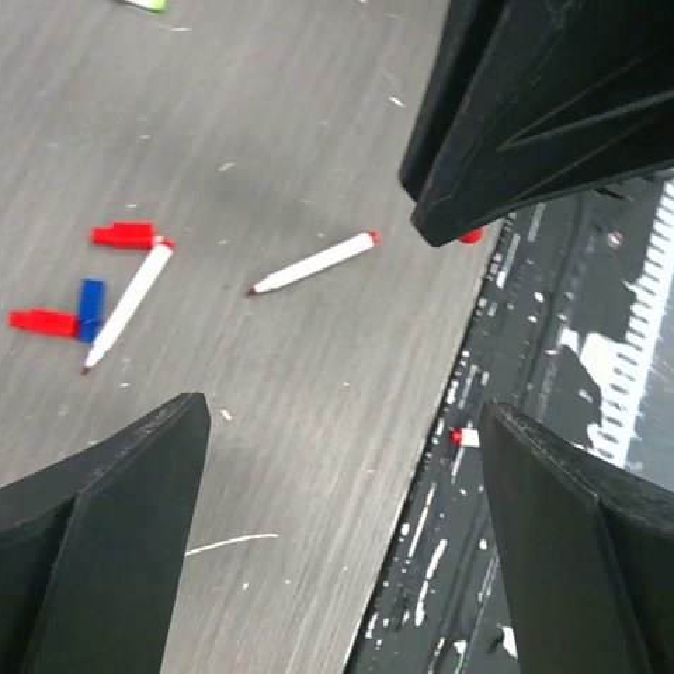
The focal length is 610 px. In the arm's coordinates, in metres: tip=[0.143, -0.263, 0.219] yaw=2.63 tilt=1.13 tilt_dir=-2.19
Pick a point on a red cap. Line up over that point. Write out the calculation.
Red cap: at (128, 235)
Spot straight below the gripper: (264, 457)
Gap right in the image ≈ -0.081 m
Gap up in the image ≈ 0.120 m
Image right, in the arm's axes = (cos(yaw), sin(yaw)) = (cos(2.63), sin(2.63)) = (-0.872, 0.490)
Image up, in the arm's axes = (-sin(yaw), cos(yaw)) = (-0.490, -0.872)
Move = gap right × image right + gap up × image up = -0.081 × (-0.872, 0.490) + 0.120 × (-0.490, -0.872) = (0.012, -0.144) m
Goal = tip + move = (0.143, -0.263) + (0.012, -0.144) = (0.155, -0.407) m
Distance to move = √(0.012² + (-0.144)²) = 0.144 m
Lined up already (within 0.02 m)? 0.144 ≥ 0.02, so no
